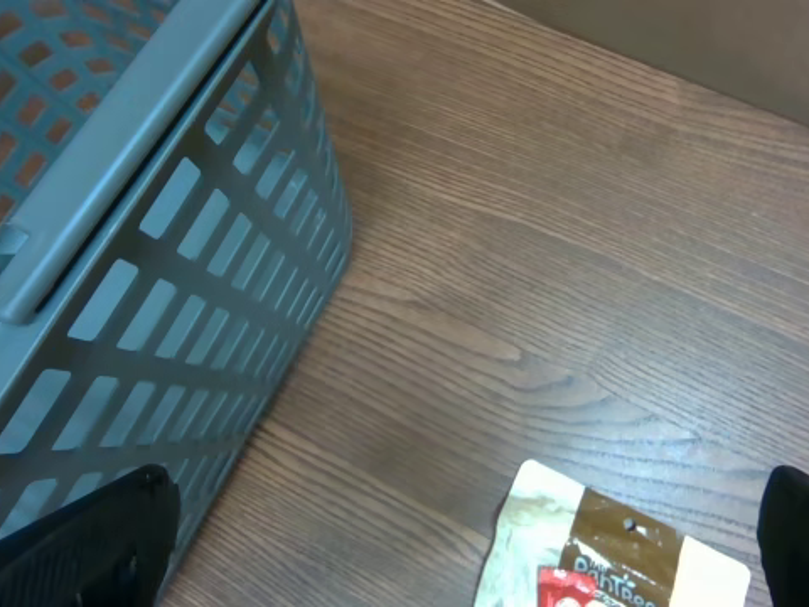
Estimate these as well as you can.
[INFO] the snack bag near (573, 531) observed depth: 34.9 centimetres
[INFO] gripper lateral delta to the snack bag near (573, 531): 7.2 centimetres right
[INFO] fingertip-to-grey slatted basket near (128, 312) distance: 13.6 centimetres
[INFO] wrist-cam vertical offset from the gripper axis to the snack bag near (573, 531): 21.2 centimetres down
